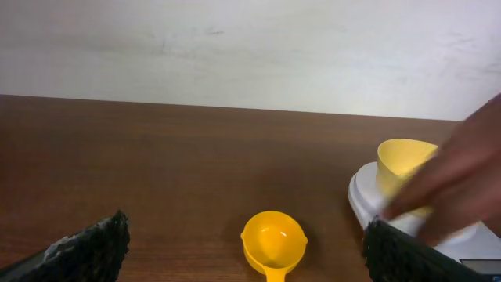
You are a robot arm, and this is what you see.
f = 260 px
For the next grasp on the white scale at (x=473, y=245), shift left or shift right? Right.
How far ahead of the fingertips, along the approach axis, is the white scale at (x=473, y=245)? Around 0.131 metres.
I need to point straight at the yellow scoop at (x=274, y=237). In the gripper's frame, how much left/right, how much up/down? Right by 0.027 metres / down by 0.148 metres.
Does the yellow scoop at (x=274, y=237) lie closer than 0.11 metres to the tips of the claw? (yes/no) No.
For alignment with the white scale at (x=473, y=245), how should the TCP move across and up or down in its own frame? Right by 0.250 metres / down by 0.156 metres.
